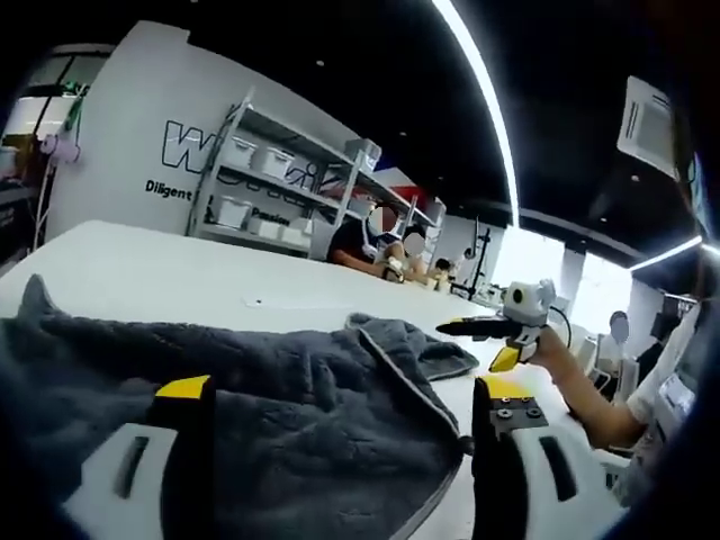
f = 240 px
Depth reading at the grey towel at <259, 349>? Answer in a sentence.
The grey towel at <259, 349> appears at a camera distance of 18 centimeters.
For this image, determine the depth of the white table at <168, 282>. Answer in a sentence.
The camera sees the white table at <168, 282> at a depth of 30 centimeters.
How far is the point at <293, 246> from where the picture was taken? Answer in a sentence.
The distance between the lens and the point at <293, 246> is 233 centimeters.
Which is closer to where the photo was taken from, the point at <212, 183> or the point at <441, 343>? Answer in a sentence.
Of the point at <212, 183> and the point at <441, 343>, the camera is closer to the point at <441, 343>.
